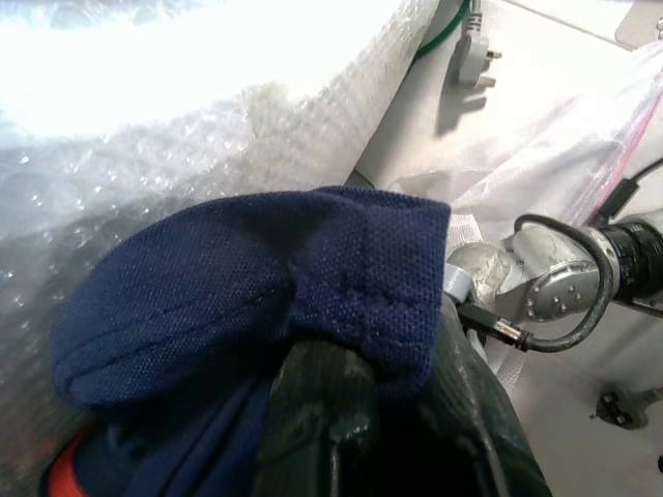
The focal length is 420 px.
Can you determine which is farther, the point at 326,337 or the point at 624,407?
the point at 624,407

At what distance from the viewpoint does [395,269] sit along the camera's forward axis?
64 millimetres

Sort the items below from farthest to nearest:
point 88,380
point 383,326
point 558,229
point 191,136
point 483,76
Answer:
point 483,76
point 558,229
point 191,136
point 88,380
point 383,326

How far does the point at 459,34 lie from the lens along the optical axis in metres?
0.410

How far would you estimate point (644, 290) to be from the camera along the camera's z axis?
0.277 meters

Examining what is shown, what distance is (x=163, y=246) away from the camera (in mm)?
90

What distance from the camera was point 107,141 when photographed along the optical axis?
0.094 metres

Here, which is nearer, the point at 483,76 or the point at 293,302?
the point at 293,302

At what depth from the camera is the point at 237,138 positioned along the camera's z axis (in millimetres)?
125

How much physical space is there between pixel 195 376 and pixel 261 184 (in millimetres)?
76

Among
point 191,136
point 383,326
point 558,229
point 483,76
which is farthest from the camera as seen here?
point 483,76

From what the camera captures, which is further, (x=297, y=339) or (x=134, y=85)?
(x=134, y=85)

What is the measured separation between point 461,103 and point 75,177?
414 millimetres

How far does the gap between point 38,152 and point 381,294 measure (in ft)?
0.242

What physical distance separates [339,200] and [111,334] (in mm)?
53

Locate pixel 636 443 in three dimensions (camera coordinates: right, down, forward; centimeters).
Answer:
(31.9, 20.6, 44.4)

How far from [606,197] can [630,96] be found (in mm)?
84

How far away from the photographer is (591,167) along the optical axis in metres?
0.354

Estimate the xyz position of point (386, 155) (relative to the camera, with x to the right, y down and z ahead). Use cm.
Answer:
(6.0, -10.6, 48.5)

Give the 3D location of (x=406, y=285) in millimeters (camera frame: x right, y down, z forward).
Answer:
(11, 6, 64)

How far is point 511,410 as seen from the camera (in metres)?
0.062

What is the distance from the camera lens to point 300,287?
7.2cm

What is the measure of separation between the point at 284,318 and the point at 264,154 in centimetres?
7.5
